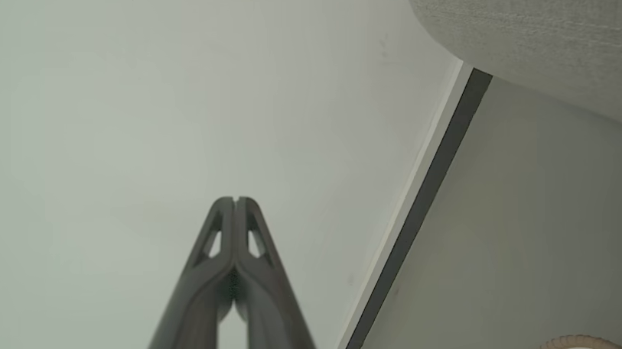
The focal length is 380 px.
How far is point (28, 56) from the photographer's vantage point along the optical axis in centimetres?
50.7

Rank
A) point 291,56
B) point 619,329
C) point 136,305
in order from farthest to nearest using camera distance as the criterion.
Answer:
1. point 136,305
2. point 291,56
3. point 619,329

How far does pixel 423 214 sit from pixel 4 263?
0.849m

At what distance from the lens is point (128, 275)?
2.331 feet

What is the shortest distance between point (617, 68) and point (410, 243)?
0.651 metres

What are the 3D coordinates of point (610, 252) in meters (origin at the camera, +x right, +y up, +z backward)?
(0.355, -0.094, -0.501)

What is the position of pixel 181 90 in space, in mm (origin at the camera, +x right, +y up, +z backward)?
(-210, 138, -585)

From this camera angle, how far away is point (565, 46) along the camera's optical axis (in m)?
0.229

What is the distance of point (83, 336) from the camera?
29.58 inches

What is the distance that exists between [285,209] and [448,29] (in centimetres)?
46.8

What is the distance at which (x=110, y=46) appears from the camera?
0.532m

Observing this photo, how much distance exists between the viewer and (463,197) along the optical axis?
750mm

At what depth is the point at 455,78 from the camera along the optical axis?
27.20 inches

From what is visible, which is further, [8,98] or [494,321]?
[494,321]

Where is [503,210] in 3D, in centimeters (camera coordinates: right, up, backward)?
(30.5, -5.9, -66.0)

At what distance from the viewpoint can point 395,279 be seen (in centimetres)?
90.4

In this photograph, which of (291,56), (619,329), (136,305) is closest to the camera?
(619,329)

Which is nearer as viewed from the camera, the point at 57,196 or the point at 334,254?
the point at 57,196

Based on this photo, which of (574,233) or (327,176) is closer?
(574,233)

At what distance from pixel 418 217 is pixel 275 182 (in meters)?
0.307

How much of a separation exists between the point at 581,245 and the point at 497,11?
1.328ft

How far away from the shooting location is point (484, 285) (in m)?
0.671

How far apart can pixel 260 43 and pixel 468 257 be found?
518mm
